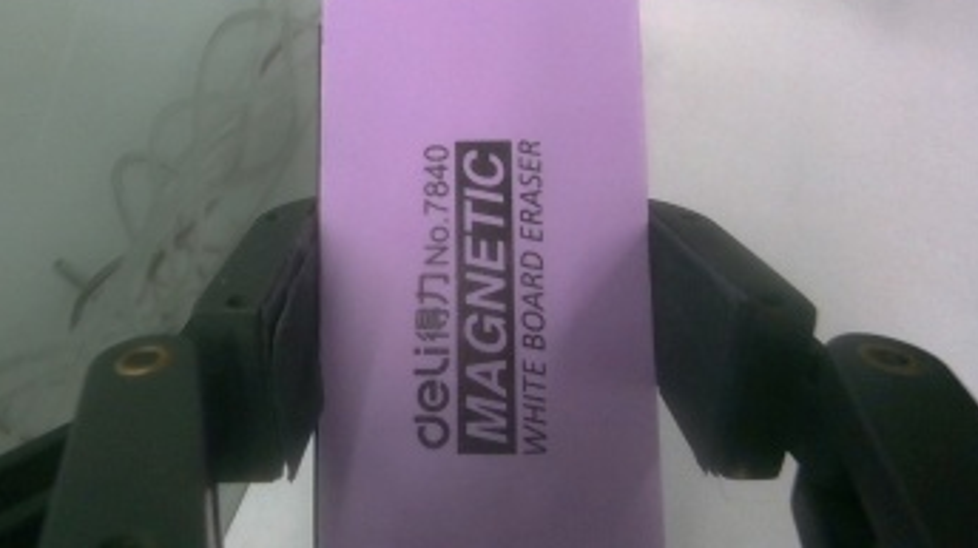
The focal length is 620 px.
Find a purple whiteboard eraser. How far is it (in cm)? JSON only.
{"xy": [487, 430], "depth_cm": 7.8}
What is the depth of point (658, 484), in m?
0.078
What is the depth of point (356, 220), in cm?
8.0
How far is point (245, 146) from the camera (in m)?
0.135
